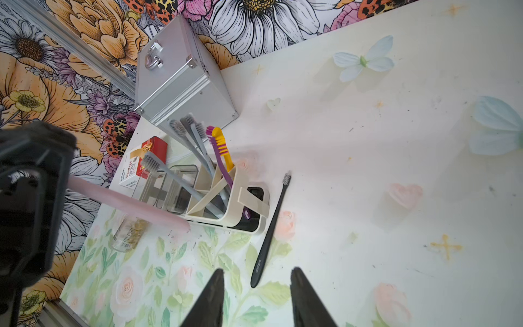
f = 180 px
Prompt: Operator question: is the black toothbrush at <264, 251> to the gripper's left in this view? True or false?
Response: False

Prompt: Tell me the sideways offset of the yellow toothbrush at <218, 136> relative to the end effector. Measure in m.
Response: Left by 0.043 meters

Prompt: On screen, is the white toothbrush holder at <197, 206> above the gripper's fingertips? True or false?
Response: True

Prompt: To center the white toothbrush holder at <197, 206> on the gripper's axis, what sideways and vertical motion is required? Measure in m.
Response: Left by 0.087 meters; down by 0.071 meters

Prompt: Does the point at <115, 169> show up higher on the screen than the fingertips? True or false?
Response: True

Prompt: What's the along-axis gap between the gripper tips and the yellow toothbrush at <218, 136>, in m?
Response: 0.129 meters

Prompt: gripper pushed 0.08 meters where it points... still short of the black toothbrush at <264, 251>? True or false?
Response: True

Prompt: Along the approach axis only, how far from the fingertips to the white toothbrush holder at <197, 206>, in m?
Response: 0.150 meters

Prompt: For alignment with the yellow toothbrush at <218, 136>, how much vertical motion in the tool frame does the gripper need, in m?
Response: Up by 0.030 meters

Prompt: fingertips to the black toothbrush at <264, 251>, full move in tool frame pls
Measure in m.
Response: Right by 0.011 meters; down by 0.159 meters; forward by 0.154 meters

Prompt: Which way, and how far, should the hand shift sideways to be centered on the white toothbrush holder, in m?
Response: Left by 0.087 meters

